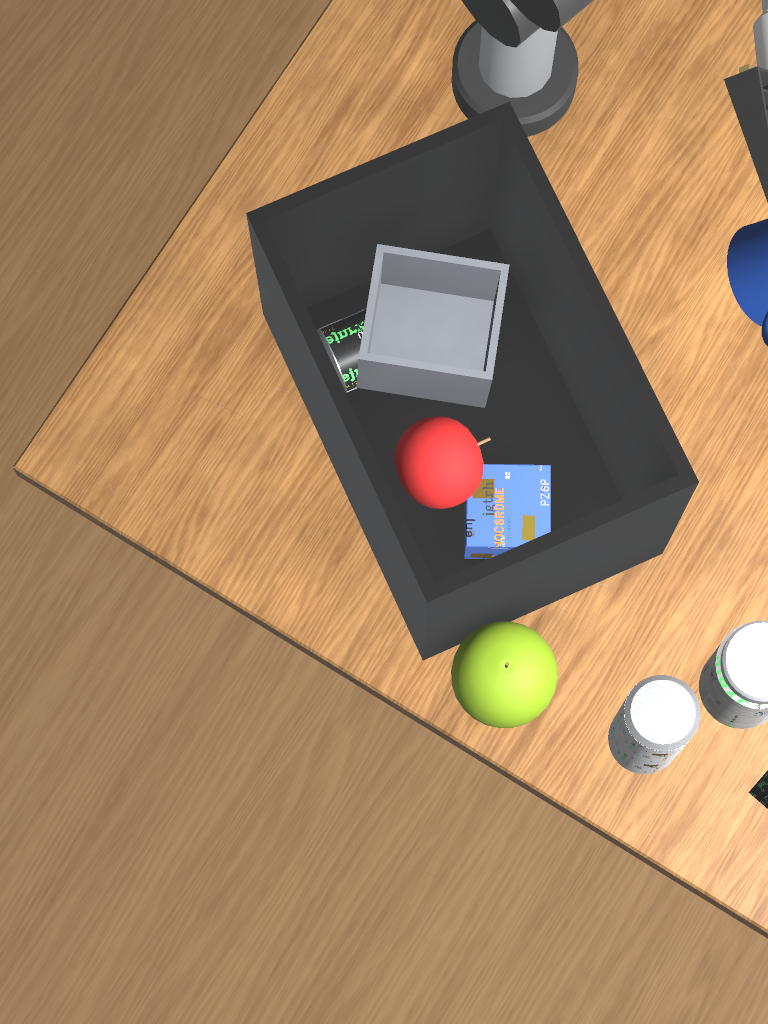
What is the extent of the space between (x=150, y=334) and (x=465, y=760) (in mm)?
964

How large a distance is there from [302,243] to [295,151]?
0.195 meters

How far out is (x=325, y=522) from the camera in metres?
1.804

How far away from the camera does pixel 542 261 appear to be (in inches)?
67.62

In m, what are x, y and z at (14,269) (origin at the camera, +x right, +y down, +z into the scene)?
(-0.438, -0.287, 2.804)

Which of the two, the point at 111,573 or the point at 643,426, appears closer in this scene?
the point at 643,426

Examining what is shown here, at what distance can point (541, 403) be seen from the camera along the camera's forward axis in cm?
182.2

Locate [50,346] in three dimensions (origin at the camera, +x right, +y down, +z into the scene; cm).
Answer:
(-39.2, -19.4, 278.1)

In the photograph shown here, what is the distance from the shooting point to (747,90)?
159.0 centimetres

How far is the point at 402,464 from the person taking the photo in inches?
67.75

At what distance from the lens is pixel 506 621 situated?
174.2 centimetres

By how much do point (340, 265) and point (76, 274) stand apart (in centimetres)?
107.5

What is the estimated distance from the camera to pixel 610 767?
1.759 m

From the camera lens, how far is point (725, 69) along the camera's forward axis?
1.890m

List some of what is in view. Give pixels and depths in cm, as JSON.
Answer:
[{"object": "can", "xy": [654, 724], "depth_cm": 163.2}]

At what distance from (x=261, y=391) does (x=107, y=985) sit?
3.327 ft

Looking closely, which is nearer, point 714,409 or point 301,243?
point 301,243
